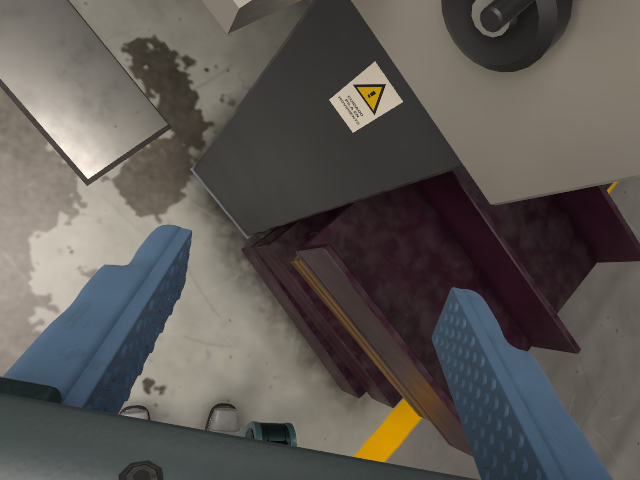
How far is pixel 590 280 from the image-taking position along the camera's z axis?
7.211 feet

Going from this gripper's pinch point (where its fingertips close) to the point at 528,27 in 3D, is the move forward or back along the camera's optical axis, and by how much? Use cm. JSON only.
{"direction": "forward", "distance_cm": 17.5}

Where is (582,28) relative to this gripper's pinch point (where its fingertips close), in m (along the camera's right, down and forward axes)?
(0.180, -0.159, 0.183)

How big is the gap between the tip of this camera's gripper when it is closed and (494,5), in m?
0.231

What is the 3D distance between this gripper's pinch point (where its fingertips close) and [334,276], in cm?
88.0

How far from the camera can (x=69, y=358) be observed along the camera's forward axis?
0.277ft

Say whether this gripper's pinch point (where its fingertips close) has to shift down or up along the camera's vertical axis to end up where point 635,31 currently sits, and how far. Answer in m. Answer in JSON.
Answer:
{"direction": "up", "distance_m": 0.147}

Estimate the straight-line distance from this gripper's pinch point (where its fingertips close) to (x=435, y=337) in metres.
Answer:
0.040

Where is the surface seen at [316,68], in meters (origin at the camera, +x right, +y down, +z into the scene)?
(-0.005, -0.245, 0.701)

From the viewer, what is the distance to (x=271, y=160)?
1.040 meters

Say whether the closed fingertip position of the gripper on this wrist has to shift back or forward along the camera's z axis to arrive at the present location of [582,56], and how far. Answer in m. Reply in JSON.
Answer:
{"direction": "forward", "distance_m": 0.196}

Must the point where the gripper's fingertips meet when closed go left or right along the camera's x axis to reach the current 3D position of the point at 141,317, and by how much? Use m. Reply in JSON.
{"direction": "left", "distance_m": 0.037}

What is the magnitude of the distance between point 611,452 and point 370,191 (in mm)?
2075

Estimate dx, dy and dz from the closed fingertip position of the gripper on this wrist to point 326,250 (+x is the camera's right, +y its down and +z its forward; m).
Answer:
(0.014, 0.006, 0.819)

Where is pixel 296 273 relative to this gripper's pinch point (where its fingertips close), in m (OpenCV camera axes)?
(-0.065, 0.080, 1.226)

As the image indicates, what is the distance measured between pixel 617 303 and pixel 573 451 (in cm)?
254.1

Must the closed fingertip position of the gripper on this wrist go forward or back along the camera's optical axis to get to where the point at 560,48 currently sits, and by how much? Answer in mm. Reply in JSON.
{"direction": "forward", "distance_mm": 204}

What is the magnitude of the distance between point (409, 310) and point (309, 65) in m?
0.694

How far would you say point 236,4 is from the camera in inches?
12.77

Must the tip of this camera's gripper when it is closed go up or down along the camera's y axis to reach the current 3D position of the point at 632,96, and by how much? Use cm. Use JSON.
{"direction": "up", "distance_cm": 11.4}
